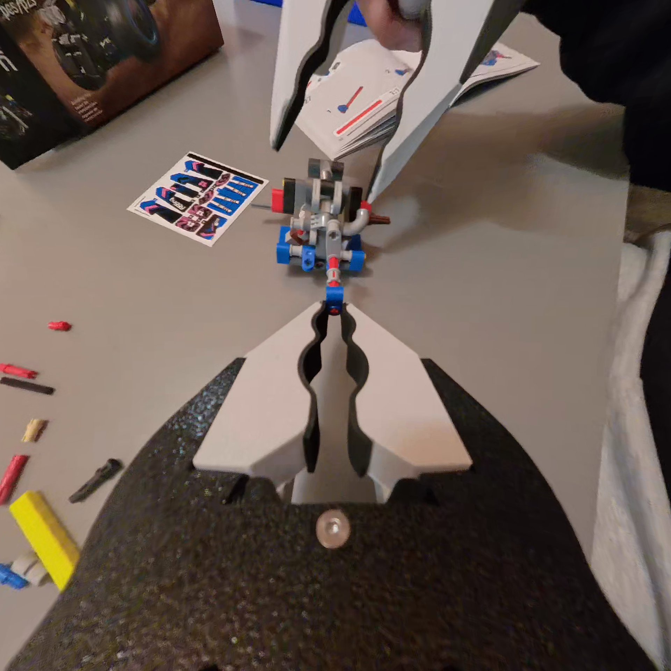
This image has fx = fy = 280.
Input: So how far away from us is the open instruction booklet located at x=363, y=109 in this picture, in centimeters? Digits only.
Output: 25.4
Input: Estimate depth: the blue connector located at x=334, y=296. [centimeters] Digits only.
Output: 13.0
Input: What's the range from the camera to pixel x=84, y=350, in centimeters? Digits only.
Output: 17.9
Input: Depth reading at pixel x=463, y=16, in centimeters? Digits only.
Output: 11.9
Input: i need the depth for the sticker sheet located at x=197, y=197
[centimeters] Digits only.
Output: 23.2
